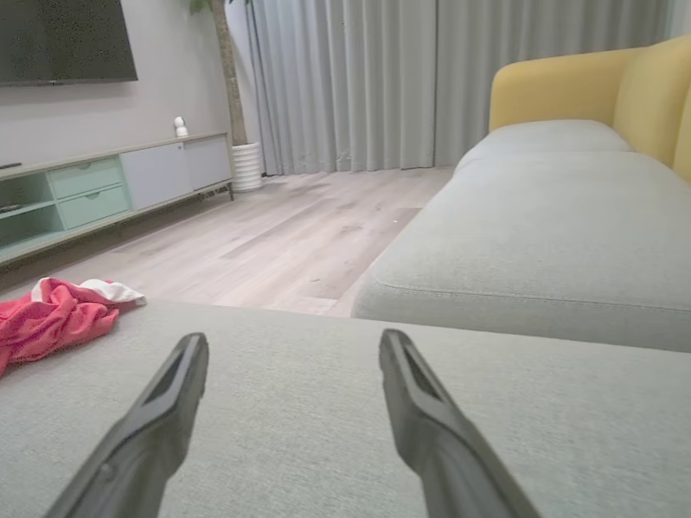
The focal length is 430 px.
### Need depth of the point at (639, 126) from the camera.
Close to 1.693 m.

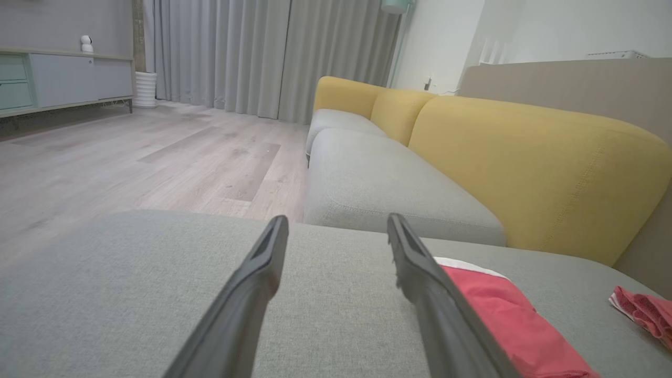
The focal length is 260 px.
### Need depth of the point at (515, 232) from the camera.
Close to 0.743 m.

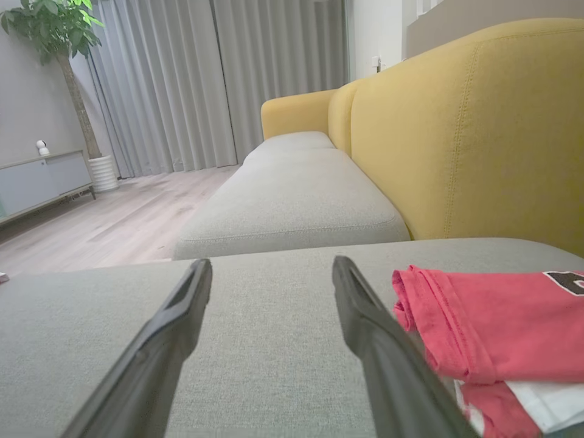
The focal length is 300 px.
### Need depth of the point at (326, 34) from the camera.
Close to 3.418 m.

